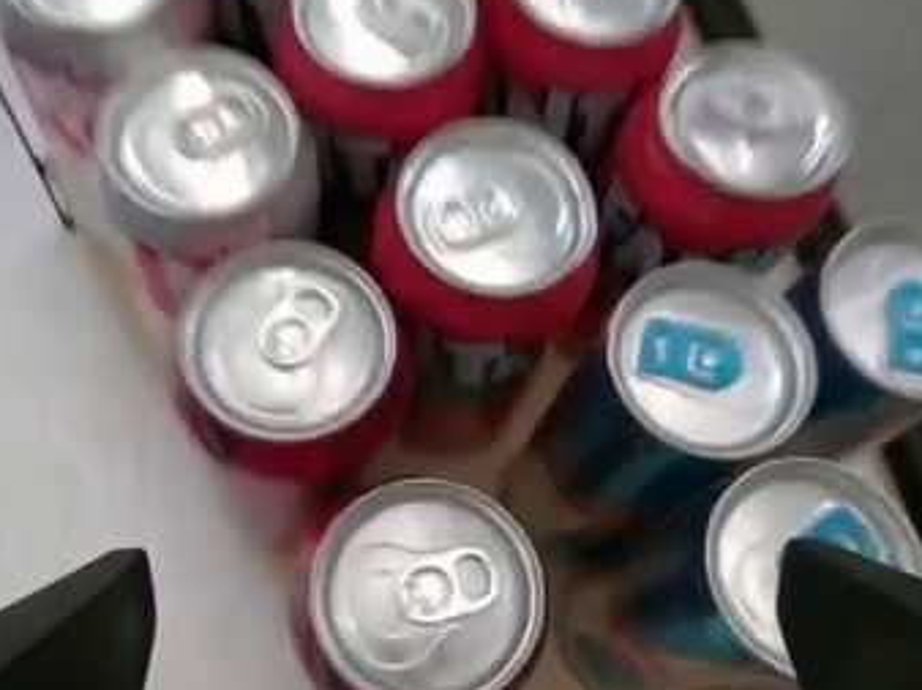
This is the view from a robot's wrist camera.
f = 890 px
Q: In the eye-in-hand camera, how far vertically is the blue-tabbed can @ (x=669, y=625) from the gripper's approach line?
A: Down by 6.8 centimeters
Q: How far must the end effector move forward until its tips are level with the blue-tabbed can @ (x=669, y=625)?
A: About 10.7 centimeters
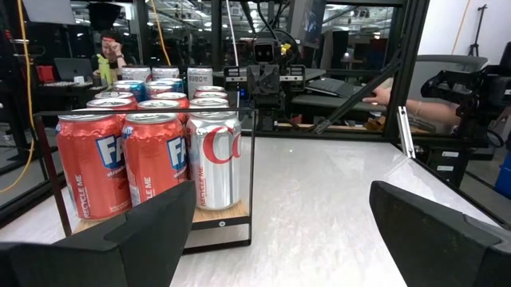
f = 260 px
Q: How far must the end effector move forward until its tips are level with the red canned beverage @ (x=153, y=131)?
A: About 15.2 centimeters
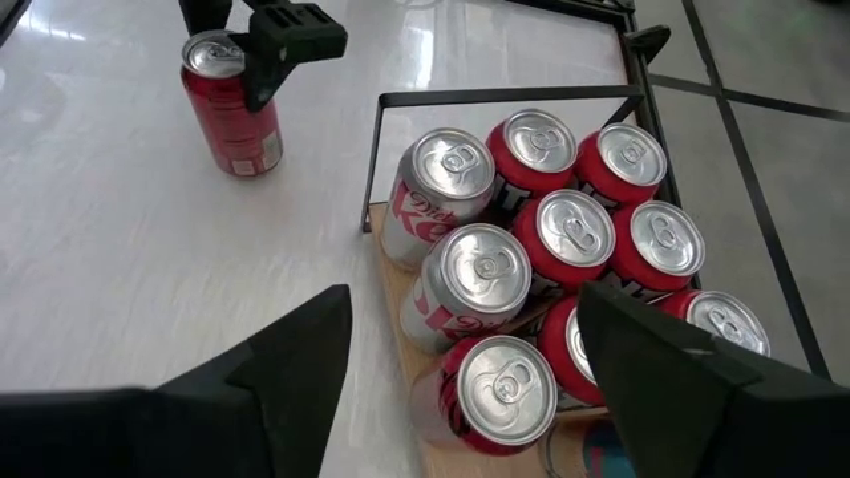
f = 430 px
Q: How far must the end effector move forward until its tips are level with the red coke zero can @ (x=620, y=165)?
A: About 20.6 centimeters
